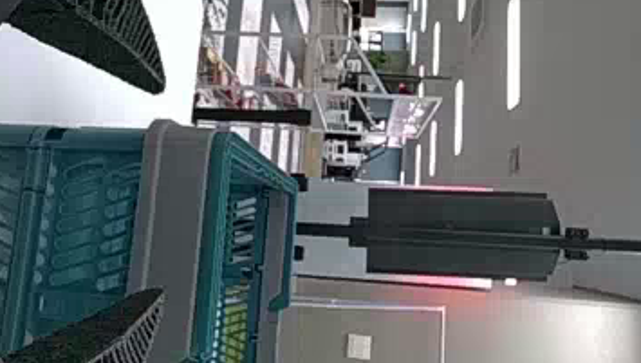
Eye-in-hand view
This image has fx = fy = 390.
1. The surface at (82, 275) is how far from the camera?
(A) 0.59 m
(B) 0.27 m
(C) 2.78 m
(D) 1.28 m
B
2. the depth at the surface at (609, 313)?
(A) 1.26 m
(B) 0.48 m
(C) 0.78 m
(D) 2.03 m
D
3. Say how far the surface at (82, 275) is from the crate at pixel (179, 183).
(A) 0.10 m
(B) 0.44 m
(C) 0.21 m
A
4. Identify the one closer to the camera: the surface at (192, 76) or the crate at pixel (179, 183).
(A) the crate at pixel (179, 183)
(B) the surface at (192, 76)
A
5. Find the real distance, not the image one, between the surface at (381, 302) and the surface at (192, 76).
(A) 0.85 m
(B) 1.77 m
B
